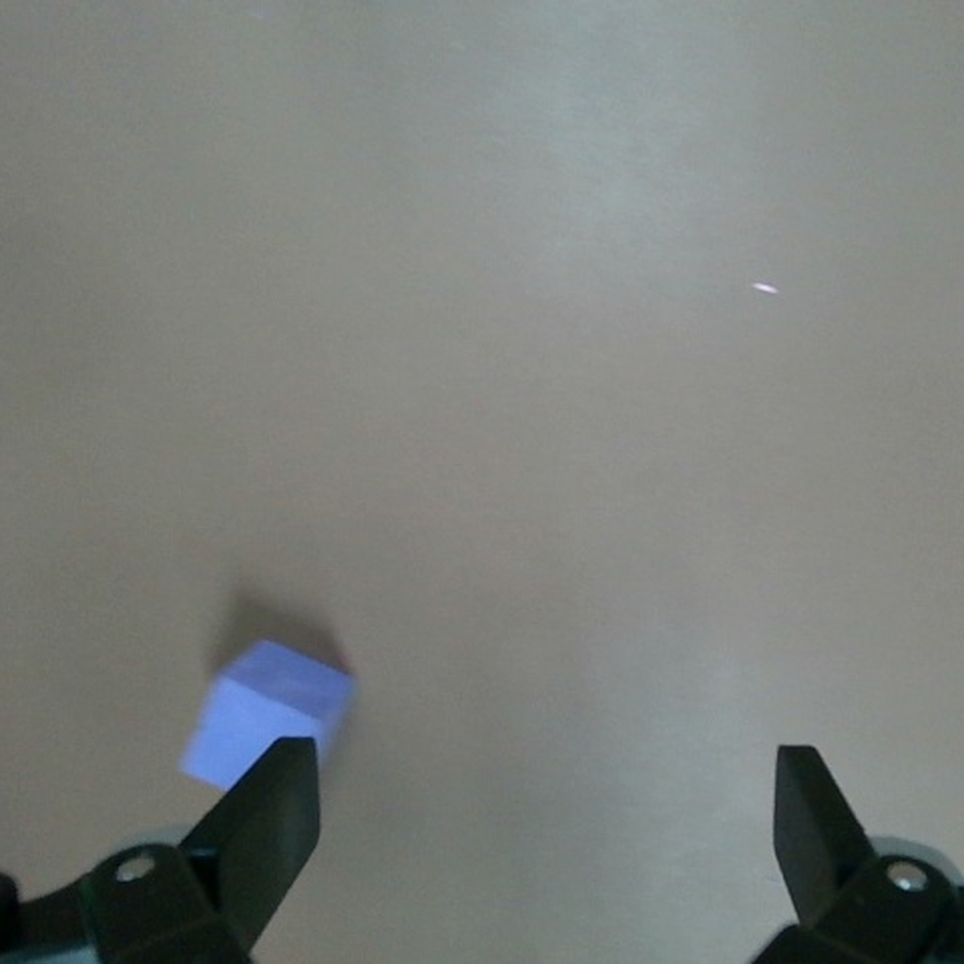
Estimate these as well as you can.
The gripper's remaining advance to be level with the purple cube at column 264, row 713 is 24 centimeters.
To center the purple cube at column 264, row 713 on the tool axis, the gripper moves 17 centimeters to the left and 8 centimeters down.
